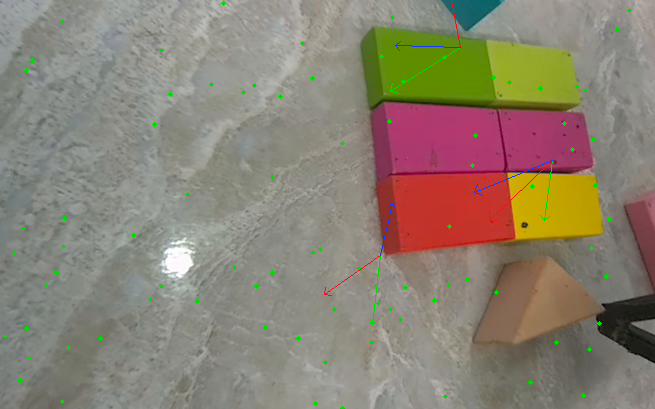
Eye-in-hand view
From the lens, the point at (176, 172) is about 19.8 centimeters away.
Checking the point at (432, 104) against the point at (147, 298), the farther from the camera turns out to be the point at (432, 104).
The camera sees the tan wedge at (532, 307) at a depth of 20.6 centimeters.
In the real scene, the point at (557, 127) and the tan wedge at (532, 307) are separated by 9.2 centimeters, point to point.
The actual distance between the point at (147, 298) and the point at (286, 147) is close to 6.8 centimeters.
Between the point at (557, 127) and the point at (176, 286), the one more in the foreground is the point at (176, 286).
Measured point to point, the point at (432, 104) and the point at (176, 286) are 12.1 centimeters apart.
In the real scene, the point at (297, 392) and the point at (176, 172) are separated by 8.5 centimeters, point to point.
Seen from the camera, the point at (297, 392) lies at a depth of 19.9 centimeters.
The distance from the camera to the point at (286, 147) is 21.3 centimeters.
